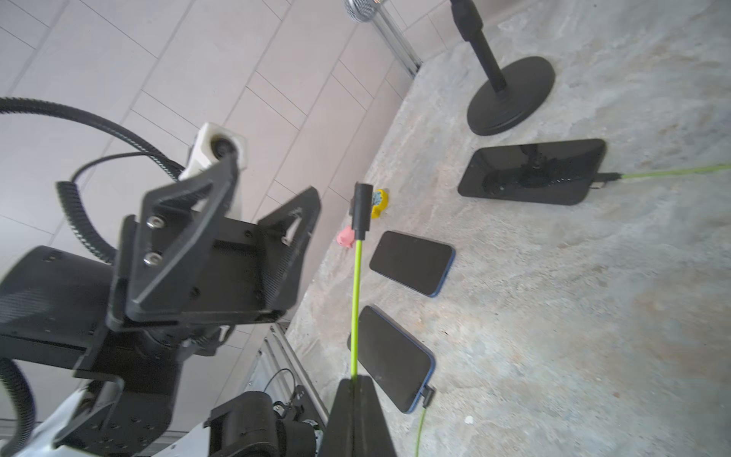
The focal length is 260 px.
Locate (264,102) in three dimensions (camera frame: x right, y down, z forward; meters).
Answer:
(-0.193, -0.281, 0.550)

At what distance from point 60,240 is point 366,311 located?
0.53 metres

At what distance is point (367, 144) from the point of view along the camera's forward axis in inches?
27.01

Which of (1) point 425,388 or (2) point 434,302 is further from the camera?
(2) point 434,302

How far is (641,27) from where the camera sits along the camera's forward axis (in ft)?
0.94

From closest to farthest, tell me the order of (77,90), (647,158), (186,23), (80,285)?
(80,285), (647,158), (77,90), (186,23)

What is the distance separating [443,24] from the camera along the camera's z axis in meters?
0.56

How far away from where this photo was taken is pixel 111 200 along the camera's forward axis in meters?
0.46

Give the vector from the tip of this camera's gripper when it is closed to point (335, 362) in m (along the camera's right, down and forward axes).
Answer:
(-0.032, 0.138, 0.337)

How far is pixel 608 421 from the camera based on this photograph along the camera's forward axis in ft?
0.62

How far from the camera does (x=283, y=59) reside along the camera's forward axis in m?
0.55

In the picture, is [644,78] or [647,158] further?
[644,78]

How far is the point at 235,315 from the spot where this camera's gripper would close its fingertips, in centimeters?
10.3

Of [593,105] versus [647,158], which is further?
[593,105]

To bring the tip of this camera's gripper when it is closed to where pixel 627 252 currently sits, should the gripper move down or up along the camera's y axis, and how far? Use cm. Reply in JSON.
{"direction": "up", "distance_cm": 4.3}

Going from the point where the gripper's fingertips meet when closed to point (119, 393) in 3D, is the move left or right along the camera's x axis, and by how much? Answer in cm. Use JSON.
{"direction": "left", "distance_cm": 18.8}

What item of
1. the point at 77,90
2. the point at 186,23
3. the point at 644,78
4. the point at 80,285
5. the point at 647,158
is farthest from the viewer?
the point at 186,23

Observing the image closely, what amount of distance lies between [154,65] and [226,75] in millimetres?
115

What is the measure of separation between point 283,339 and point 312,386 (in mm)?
163

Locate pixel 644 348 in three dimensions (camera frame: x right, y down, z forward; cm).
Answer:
(21.6, 7.3, 19.0)

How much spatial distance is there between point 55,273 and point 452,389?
35.4 centimetres

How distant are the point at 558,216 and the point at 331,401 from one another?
1.260ft

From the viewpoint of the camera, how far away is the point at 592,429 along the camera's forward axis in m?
0.19

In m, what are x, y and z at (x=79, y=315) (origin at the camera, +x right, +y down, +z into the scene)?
(-0.195, 0.048, 0.182)

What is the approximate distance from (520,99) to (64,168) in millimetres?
714

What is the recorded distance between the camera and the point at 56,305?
175 mm

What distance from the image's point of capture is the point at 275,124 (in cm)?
57.0
